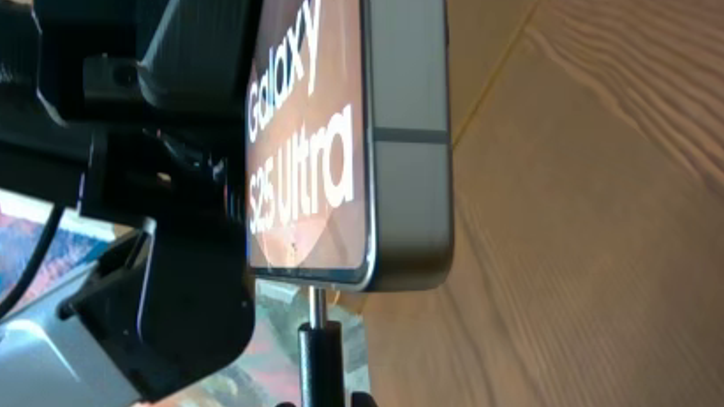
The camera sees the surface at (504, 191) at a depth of 599 mm.
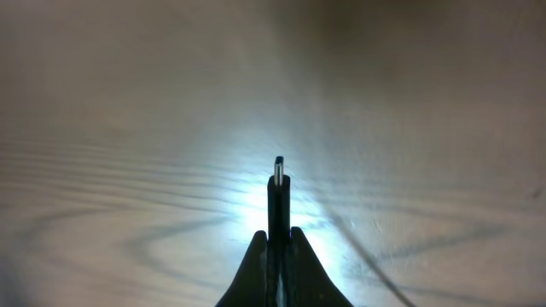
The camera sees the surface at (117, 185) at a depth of 238 mm.
